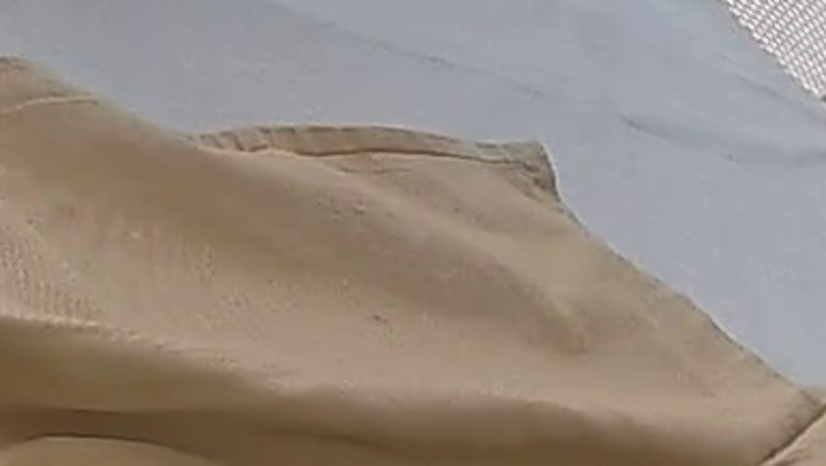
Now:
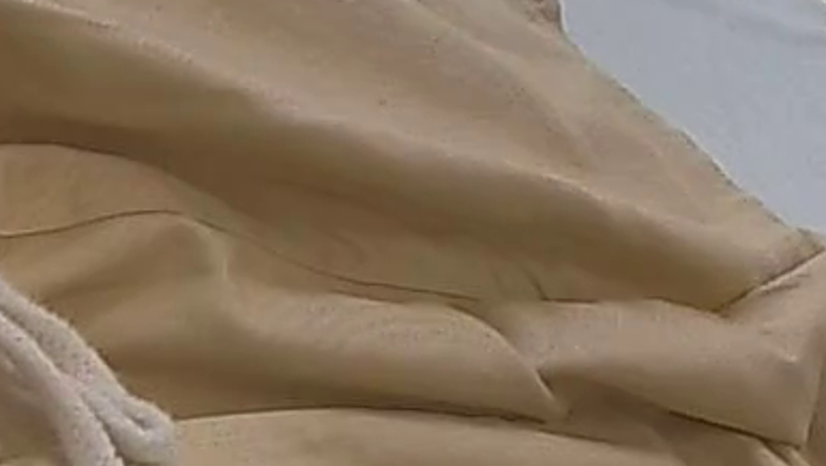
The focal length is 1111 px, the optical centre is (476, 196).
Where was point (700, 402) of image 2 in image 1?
out of view
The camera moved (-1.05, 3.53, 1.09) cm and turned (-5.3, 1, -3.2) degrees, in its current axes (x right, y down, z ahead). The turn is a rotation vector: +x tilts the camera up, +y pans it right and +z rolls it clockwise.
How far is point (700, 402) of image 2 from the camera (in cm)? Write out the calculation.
In image 1: out of view, so can't triangulate
Depth by eye ≈ 32.8 cm
